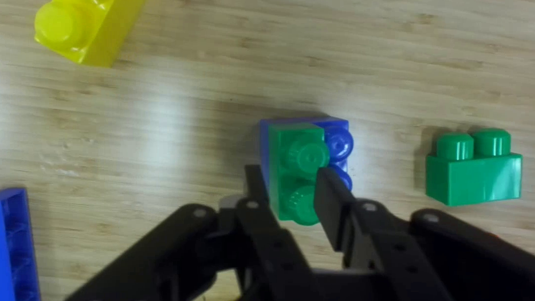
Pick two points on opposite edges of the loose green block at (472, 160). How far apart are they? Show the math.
True size: about 6.0 cm
Edge pixels: (470, 134), (477, 203)
Apparent size = sqrt((477 - 470)^2 + (203 - 134)^2) = 69 px
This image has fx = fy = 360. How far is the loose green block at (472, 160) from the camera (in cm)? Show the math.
Distance from the camera = focal length * true size / apparent size = 360 * 6.0 / 69 = 31.3 cm
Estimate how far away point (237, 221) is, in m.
0.119
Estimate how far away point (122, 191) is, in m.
0.318
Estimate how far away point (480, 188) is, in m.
0.308
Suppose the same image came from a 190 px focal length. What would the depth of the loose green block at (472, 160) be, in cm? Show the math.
Distance from the camera = focal length * true size / apparent size = 190 * 6.0 / 69 = 16.5 cm
